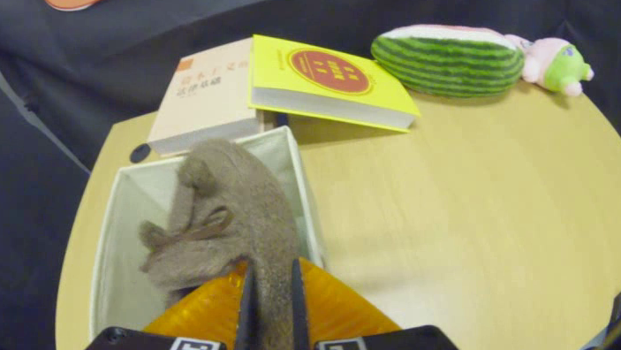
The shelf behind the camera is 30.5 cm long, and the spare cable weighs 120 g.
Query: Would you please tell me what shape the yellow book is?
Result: The yellow book is a rectangular block.
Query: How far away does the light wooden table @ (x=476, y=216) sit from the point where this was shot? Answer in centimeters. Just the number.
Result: 32.4
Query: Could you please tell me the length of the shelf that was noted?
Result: 30.5 cm
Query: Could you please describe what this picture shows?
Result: A gripper with orange fingers is at a grey-brown plush toy in an open pale box on a light wooden table, with two books, a watermelon-like plush and a small pink and green toy nearby.
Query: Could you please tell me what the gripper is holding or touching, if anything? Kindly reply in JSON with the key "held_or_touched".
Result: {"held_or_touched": "grey-brown plush toy"}
